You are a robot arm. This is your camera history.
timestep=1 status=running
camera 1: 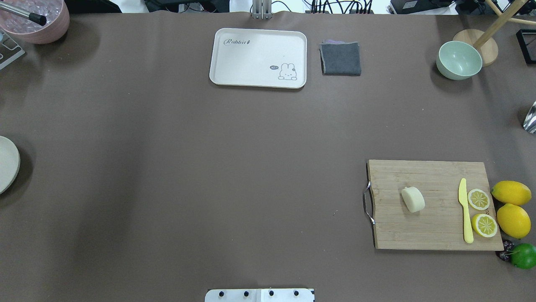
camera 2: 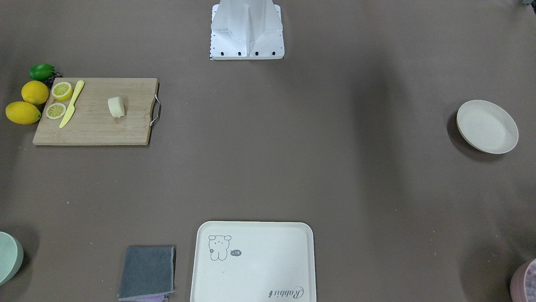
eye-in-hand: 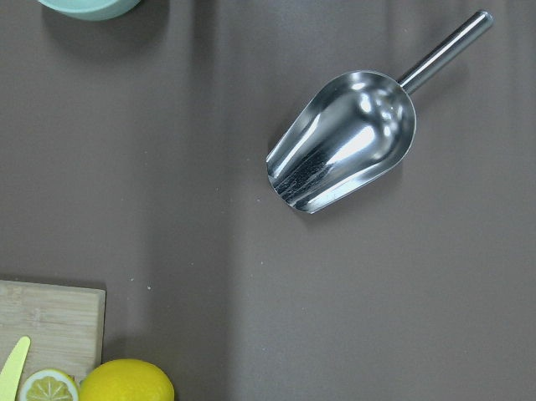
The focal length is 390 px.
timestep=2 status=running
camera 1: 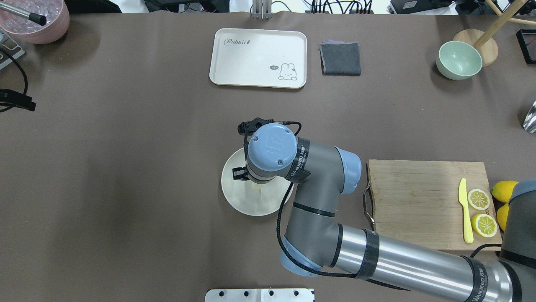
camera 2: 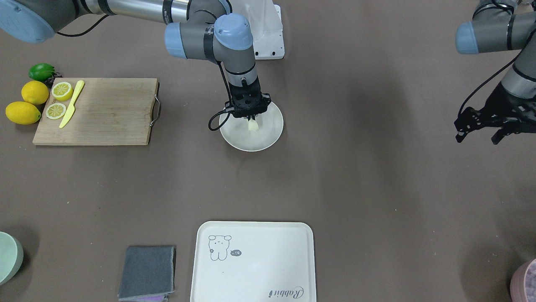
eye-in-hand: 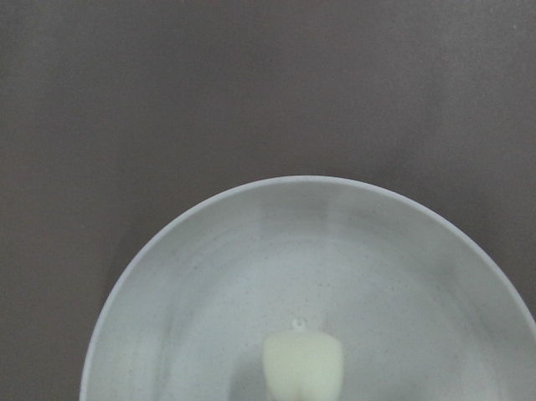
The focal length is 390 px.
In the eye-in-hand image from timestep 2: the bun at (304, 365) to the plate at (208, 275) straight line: 62 mm
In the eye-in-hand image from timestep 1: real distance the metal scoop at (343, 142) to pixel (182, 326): 241 mm
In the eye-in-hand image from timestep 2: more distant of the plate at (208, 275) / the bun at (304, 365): The plate
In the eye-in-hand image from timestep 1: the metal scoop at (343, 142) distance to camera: 361 mm
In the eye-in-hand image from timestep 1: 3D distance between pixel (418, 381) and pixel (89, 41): 479 mm
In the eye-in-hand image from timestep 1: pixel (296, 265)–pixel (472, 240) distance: 173 mm
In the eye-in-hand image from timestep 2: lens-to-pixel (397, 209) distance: 169 mm
